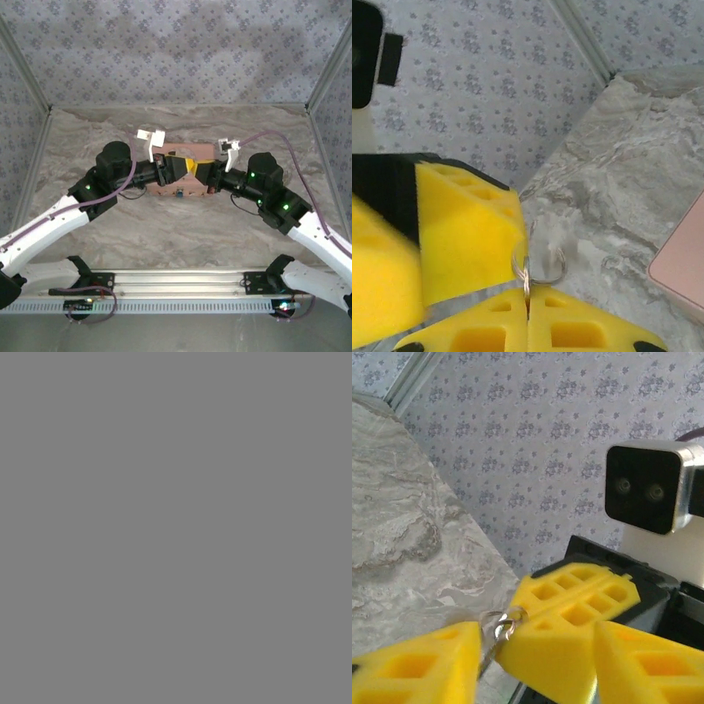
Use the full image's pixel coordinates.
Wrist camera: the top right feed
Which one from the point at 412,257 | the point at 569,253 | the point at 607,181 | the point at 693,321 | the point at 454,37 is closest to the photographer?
the point at 412,257

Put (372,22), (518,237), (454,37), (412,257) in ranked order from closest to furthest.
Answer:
1. (412,257)
2. (518,237)
3. (372,22)
4. (454,37)

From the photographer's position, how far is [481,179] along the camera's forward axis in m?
0.139

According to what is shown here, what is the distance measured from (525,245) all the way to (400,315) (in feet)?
0.142

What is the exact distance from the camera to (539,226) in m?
0.652

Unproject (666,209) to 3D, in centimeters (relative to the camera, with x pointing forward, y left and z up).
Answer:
(49.6, -20.2, -5.0)

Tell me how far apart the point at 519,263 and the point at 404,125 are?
2.134 ft

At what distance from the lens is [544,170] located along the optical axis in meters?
0.771

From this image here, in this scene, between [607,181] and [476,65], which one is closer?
[607,181]

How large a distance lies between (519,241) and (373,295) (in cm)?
4.7

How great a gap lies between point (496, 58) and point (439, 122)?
0.196 metres

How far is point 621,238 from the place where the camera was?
512 mm

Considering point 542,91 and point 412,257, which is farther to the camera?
point 542,91

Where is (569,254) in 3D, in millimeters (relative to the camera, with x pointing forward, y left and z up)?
(556, -68, -128)

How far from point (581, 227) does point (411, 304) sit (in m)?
0.526

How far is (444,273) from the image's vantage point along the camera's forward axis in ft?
0.427

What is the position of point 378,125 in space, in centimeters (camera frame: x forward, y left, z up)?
(66.4, 29.3, 9.9)

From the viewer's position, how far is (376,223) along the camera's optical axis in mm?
82

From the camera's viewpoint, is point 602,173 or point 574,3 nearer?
point 602,173

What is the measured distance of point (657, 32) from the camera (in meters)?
0.716

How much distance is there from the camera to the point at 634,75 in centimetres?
80.1

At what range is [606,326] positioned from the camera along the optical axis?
0.069m

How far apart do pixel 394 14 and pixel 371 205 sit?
24.66 inches
